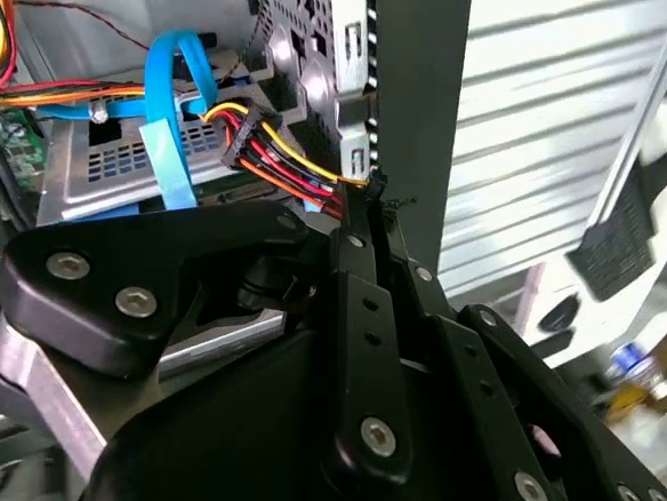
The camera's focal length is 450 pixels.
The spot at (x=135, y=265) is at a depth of 3.1 inches.
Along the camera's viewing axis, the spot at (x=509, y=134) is 17.5 inches out.
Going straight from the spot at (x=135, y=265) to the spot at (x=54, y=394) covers 0.9 inches.
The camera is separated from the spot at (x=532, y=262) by 24.1 inches.
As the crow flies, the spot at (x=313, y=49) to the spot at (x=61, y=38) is 6.5 inches.
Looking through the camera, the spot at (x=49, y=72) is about 10.3 inches away.
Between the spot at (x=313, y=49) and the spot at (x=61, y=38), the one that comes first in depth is the spot at (x=313, y=49).
